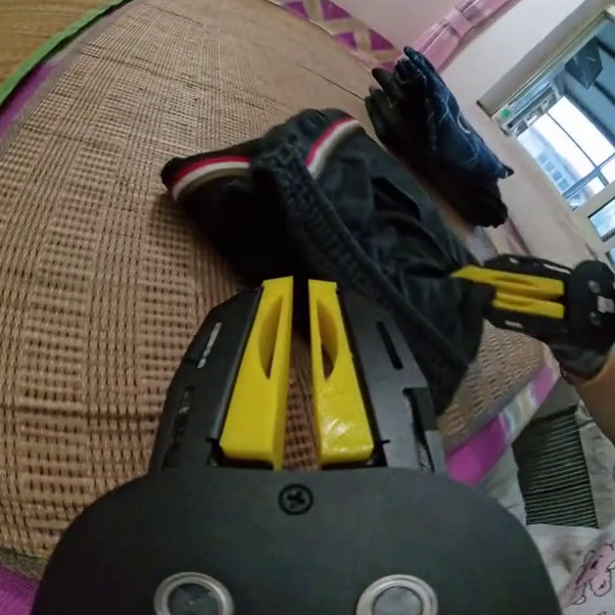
<question>camera to the woven mat at x=66, y=290 distance pls
In millimeters, please. Reply in plain English.</question>
<answer>Close to 143mm.</answer>
<question>Tell me how far it is between point x=495, y=377 and point x=345, y=71. In millimeters, please. Reply in plain English.</question>
<answer>My estimate is 1089mm.</answer>
<question>How far is point x=526, y=211 located from point x=521, y=194 in millimeters? Reply in plain English.</question>
<answer>101mm</answer>
